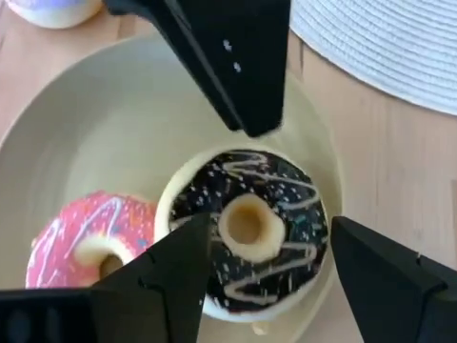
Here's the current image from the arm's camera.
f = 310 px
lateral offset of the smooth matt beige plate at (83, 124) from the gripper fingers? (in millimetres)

115mm to the left

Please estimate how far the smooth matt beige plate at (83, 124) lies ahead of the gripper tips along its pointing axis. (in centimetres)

~9.7cm

